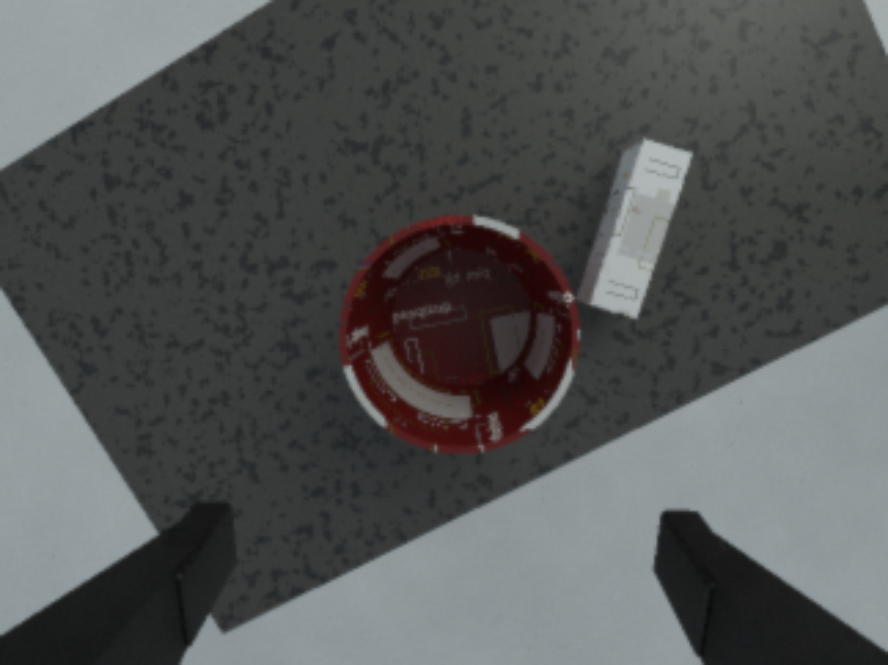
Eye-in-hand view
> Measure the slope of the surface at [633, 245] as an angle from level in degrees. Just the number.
0
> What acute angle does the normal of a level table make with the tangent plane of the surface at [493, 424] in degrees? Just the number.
6
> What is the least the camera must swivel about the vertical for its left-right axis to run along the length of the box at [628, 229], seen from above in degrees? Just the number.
74
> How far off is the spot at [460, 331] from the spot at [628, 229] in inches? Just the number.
4.9
